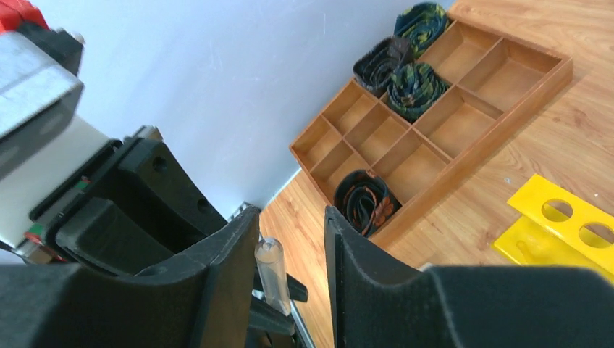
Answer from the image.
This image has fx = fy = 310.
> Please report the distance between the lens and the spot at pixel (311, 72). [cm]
The depth of the spot at pixel (311, 72) is 56.6 cm.
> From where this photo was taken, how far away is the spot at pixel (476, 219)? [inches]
The estimated depth of the spot at pixel (476, 219) from the camera is 15.6 in.
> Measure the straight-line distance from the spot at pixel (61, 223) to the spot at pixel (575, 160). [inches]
The 3D distance between the spot at pixel (61, 223) and the spot at pixel (575, 160) comes to 18.6 in.
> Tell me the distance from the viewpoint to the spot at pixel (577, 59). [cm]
Relative to the camera, the spot at pixel (577, 59) sits at a depth of 39.4 cm.
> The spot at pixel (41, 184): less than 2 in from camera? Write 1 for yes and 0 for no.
0
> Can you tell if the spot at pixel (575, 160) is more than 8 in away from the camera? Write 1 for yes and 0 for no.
1
